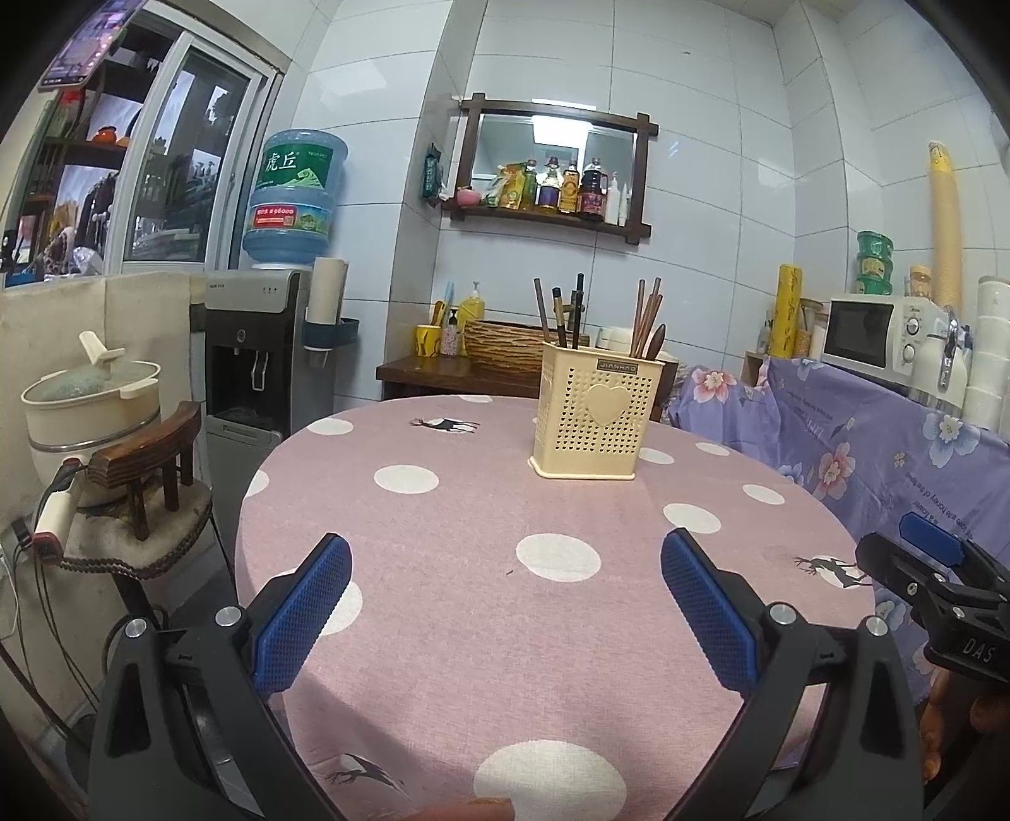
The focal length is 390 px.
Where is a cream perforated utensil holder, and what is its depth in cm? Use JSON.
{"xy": [598, 395], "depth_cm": 43.6}
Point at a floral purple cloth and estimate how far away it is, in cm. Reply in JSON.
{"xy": [773, 423], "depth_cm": 98.2}
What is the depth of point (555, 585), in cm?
27.1
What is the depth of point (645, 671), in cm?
19.0
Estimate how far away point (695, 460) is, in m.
0.588
